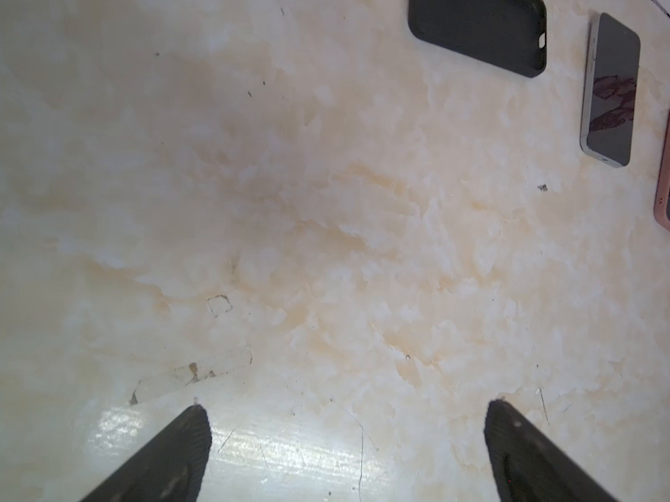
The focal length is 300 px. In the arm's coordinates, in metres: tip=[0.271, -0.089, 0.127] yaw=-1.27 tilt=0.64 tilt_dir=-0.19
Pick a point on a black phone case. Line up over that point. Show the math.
Black phone case: at (490, 26)
Where the gripper would land: (283, 348)
Gap right in the picture ≈ 0.182 m
Gap up in the picture ≈ 0.260 m
Picture right, in the arm's axes = (cos(yaw), sin(yaw)) = (cos(-1.27), sin(-1.27)) = (0.296, -0.955)
Picture up, in the arm's axes = (-sin(yaw), cos(yaw)) = (0.955, 0.296)
Move = gap right × picture right + gap up × picture up = 0.182 × (0.296, -0.955) + 0.260 × (0.955, 0.296) = (0.302, -0.097) m
New position = tip + move = (0.271, -0.089) + (0.302, -0.097) = (0.573, -0.186) m
Distance to move = √(0.302² + (-0.097)²) = 0.317 m
Already lined up (within 0.02 m)? 0.317 ≥ 0.02, so no
